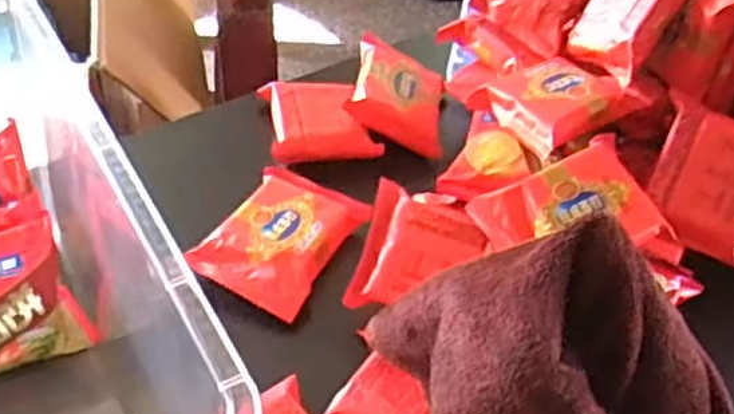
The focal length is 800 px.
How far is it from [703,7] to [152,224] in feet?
1.144

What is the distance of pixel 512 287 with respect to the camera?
0.803ft

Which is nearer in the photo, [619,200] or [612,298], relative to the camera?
[612,298]

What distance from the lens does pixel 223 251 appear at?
0.450 m

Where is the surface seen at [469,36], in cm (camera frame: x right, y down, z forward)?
(6.9, -11.4, 53.5)

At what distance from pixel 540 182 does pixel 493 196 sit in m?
0.026

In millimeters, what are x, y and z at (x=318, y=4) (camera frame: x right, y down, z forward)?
(-153, -638, 2538)

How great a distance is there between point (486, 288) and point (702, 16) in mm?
297

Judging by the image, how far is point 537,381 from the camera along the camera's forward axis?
0.779 feet

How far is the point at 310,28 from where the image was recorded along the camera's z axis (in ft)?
7.743

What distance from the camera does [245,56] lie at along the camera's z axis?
2.088ft

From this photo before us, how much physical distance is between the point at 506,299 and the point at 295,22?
7.213ft

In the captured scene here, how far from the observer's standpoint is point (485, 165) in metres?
0.452

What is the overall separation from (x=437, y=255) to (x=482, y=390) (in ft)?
0.575

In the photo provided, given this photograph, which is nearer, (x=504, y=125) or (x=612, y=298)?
(x=612, y=298)

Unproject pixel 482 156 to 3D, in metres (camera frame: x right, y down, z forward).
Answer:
(0.067, -0.029, 0.458)

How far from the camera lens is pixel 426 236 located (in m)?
0.428

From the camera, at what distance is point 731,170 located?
448mm

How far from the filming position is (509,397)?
245 millimetres

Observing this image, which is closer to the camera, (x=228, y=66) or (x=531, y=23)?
(x=531, y=23)

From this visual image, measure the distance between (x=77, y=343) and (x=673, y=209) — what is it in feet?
1.094

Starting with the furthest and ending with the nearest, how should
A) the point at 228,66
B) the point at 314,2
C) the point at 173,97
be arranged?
1. the point at 314,2
2. the point at 173,97
3. the point at 228,66

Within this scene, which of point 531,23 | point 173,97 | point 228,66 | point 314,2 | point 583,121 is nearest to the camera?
point 583,121
